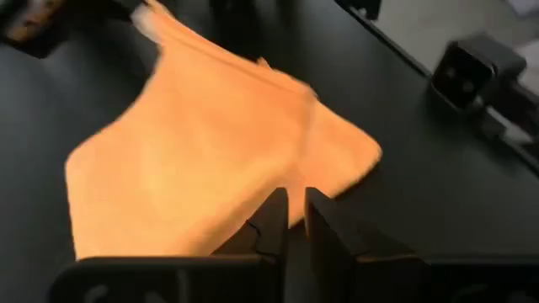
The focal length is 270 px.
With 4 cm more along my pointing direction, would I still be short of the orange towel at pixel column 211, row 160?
yes
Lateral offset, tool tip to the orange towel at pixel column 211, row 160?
left: 5.4 cm
